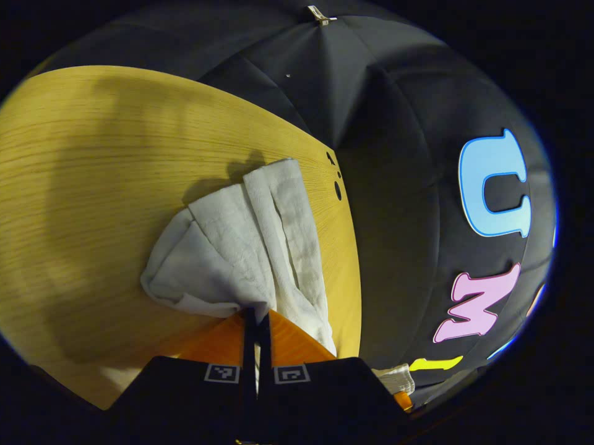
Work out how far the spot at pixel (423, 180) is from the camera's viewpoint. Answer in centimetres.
46 cm
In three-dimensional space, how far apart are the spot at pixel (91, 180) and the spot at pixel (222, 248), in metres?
0.10 m
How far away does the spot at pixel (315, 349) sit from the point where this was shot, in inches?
3 in
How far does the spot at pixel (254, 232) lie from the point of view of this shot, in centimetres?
16 cm
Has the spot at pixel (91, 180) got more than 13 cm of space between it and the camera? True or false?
false
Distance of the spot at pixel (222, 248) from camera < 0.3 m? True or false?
true
